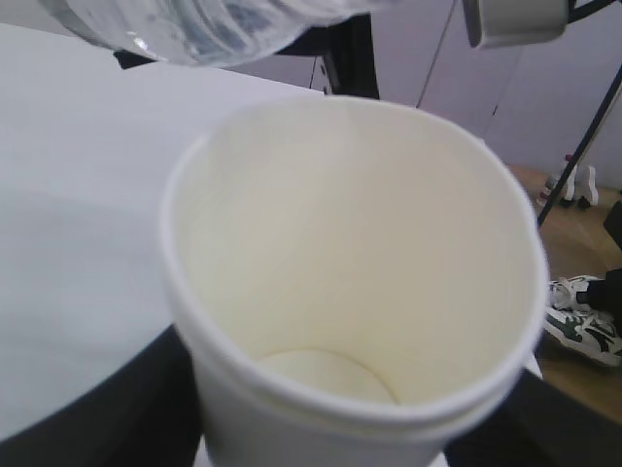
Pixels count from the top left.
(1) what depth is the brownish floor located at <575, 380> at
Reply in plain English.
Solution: The depth of the brownish floor located at <575, 380> is 1.256 meters.
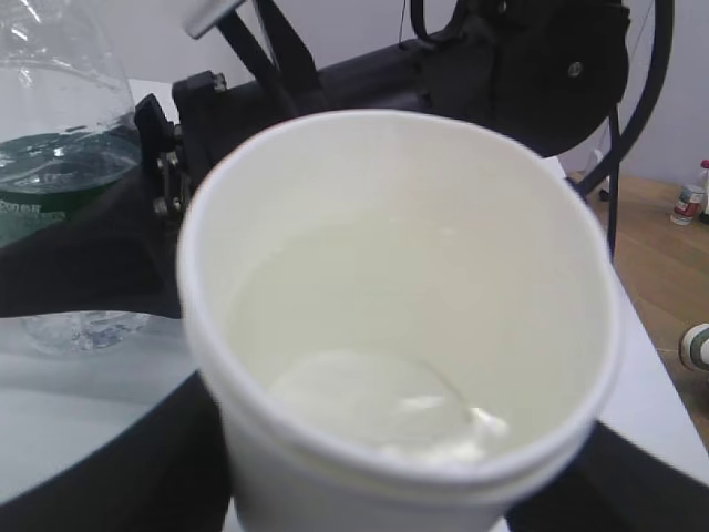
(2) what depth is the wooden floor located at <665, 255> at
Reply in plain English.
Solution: The depth of the wooden floor located at <665, 255> is 1.699 meters.
